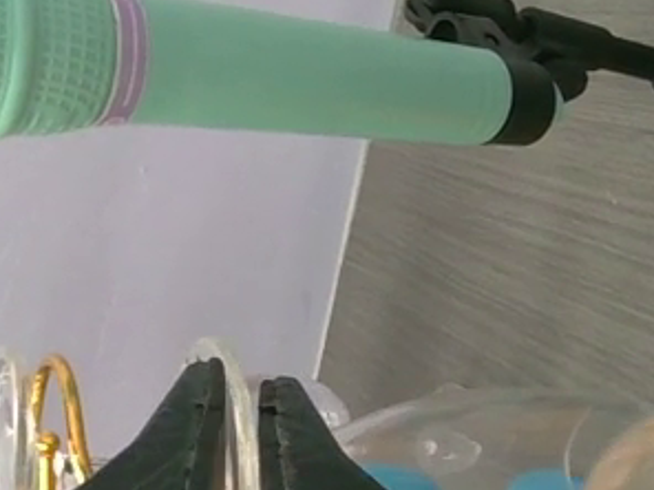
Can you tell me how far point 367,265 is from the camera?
0.764 metres

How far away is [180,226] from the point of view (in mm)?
810

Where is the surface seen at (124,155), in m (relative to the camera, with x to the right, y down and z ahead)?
(-0.167, -0.073, 0.774)

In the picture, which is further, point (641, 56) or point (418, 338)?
point (418, 338)

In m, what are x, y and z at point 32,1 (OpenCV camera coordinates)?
(-0.065, -0.054, 0.207)

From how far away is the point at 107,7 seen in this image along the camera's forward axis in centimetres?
22.2

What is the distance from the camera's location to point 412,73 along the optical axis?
0.289 meters

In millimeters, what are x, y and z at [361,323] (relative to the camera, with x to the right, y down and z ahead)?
(26, 63, 764)

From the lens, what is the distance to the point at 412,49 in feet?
0.955

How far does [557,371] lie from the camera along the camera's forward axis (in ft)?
1.852

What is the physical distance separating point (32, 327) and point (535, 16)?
54.1cm

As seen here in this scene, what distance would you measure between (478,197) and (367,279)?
0.474 feet

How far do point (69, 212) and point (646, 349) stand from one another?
46.3 cm

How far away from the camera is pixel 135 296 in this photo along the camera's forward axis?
808 mm

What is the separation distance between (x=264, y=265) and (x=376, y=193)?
14.3cm

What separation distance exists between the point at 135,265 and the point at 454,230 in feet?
0.931

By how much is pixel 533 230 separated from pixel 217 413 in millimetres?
502

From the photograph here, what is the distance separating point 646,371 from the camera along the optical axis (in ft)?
1.666

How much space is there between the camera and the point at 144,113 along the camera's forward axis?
240mm
